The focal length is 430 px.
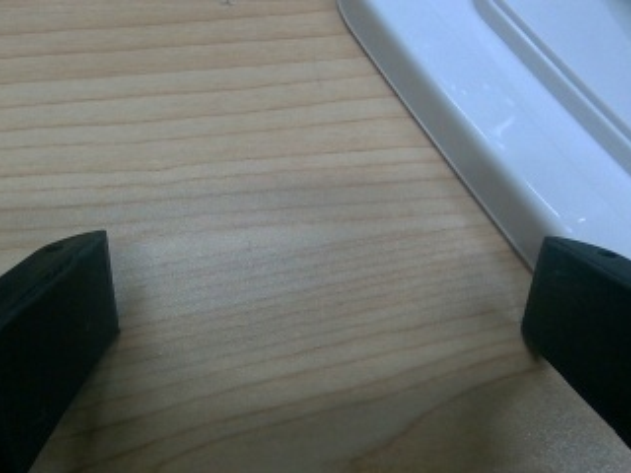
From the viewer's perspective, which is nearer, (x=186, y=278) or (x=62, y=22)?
(x=186, y=278)

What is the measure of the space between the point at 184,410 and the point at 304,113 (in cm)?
8.5

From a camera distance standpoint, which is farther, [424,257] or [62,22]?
[62,22]

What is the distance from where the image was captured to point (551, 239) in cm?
8.3

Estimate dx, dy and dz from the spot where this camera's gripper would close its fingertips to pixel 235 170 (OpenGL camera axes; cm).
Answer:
(-2.2, 2.6, -0.2)

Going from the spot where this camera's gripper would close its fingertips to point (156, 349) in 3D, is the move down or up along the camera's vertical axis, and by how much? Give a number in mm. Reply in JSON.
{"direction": "down", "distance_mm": 18}

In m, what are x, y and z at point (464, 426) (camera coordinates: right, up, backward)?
(0.031, -0.041, -0.093)

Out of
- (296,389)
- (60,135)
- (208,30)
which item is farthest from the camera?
(208,30)

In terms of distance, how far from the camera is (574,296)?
3.08 inches

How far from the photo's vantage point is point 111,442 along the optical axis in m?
0.086

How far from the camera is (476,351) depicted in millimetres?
101

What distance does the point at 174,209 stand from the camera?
0.358 feet

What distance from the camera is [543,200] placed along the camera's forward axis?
0.106m

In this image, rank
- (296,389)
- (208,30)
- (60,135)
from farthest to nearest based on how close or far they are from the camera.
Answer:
(208,30)
(60,135)
(296,389)

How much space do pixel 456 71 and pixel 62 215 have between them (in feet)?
0.371

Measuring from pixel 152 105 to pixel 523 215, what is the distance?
0.345ft

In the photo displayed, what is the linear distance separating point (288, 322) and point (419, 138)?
0.065 m

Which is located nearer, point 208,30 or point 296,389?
point 296,389

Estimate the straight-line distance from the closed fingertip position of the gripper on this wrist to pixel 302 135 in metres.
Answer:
0.038

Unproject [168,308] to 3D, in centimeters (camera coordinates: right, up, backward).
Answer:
(-3.5, -1.7, -9.8)

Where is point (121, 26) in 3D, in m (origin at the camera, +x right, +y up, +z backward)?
(-0.064, 0.069, -0.135)

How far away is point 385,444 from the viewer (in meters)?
0.090

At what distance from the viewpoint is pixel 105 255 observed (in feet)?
0.254

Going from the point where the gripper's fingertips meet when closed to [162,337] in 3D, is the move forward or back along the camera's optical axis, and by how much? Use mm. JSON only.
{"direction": "back", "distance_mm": 18}

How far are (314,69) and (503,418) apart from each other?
0.106 m

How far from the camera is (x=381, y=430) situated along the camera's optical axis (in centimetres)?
9.2
